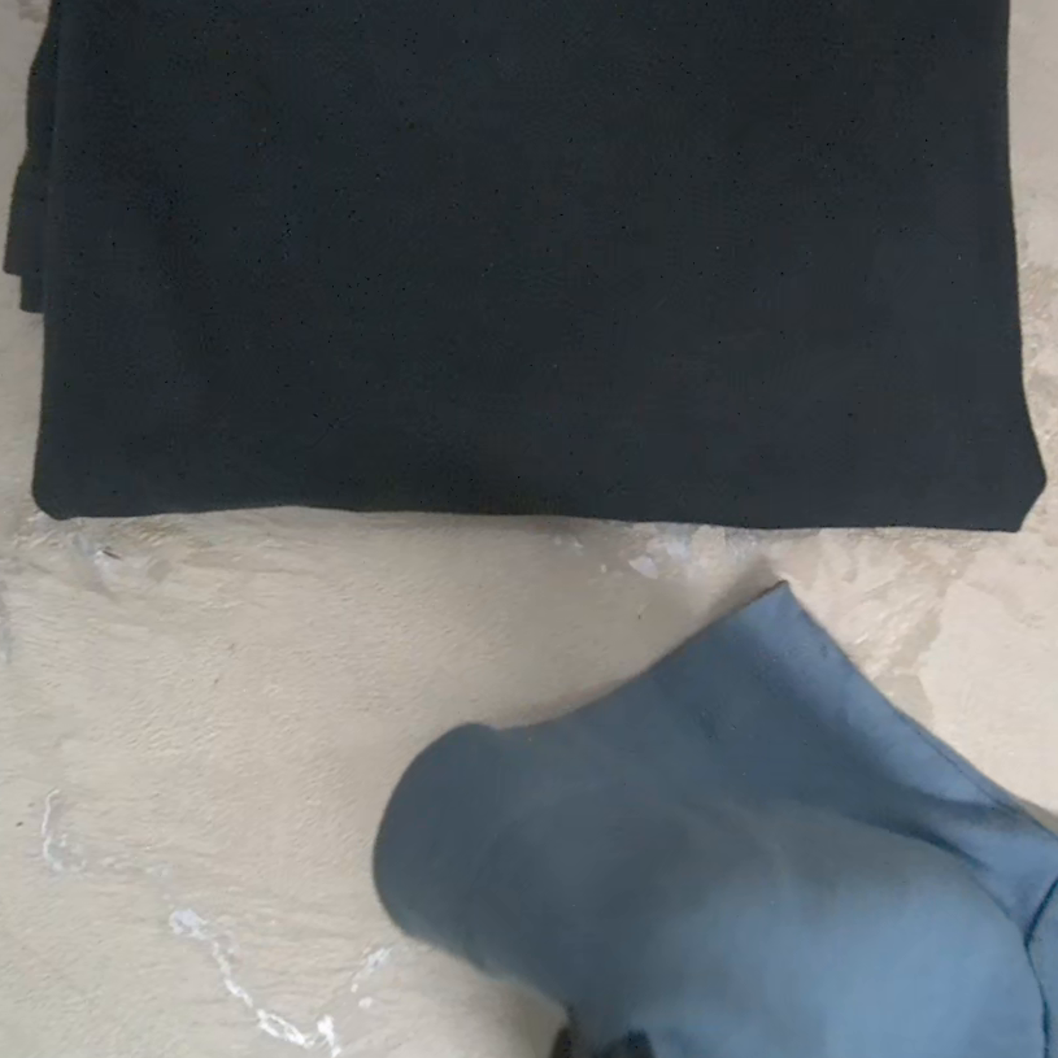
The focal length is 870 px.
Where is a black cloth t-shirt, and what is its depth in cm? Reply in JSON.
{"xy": [510, 196], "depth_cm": 22.0}
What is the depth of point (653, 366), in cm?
22.1
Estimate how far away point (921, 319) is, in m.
0.239
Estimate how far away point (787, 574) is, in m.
0.244
